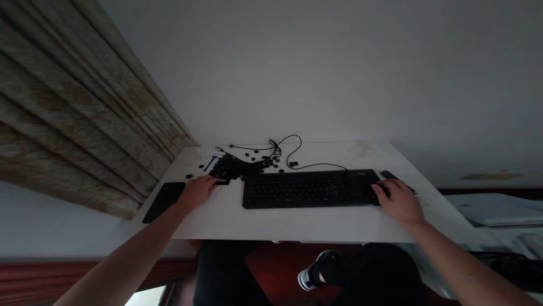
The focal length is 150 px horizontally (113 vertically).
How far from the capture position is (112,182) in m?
0.357

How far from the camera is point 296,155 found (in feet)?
1.936

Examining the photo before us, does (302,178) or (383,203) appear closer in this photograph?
(383,203)

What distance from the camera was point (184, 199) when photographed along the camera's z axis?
1.346 ft

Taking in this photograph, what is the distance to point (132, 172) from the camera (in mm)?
411

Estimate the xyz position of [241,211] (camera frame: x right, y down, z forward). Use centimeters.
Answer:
(-8.8, 22.4, 43.6)

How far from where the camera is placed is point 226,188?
494 mm

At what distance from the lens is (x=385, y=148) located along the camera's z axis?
603mm

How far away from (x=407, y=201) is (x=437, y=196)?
0.151 metres

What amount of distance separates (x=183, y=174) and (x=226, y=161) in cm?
16.6

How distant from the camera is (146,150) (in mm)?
456

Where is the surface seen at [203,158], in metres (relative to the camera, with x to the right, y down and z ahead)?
(-0.276, 0.031, 0.600)

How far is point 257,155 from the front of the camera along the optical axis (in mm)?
607

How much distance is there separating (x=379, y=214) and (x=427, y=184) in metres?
0.206

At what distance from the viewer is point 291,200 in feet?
1.505

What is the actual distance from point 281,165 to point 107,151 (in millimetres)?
475

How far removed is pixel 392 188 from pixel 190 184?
566 mm

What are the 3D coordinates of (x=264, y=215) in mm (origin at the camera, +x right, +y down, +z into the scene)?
(-20, 233, 429)

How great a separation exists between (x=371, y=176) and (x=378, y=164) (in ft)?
0.251
